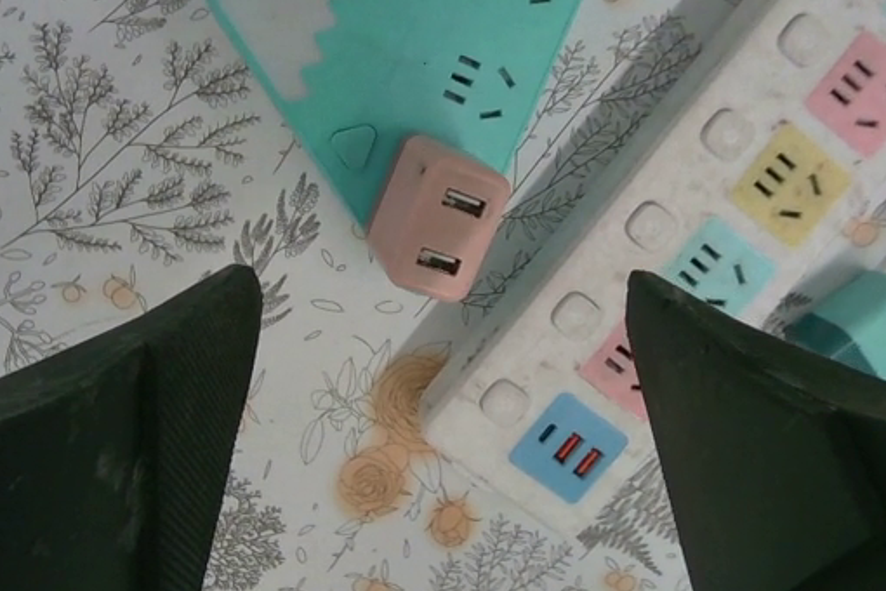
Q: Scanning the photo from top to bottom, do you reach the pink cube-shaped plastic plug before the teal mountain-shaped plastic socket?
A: No
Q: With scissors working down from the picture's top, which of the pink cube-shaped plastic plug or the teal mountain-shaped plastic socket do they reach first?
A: The teal mountain-shaped plastic socket
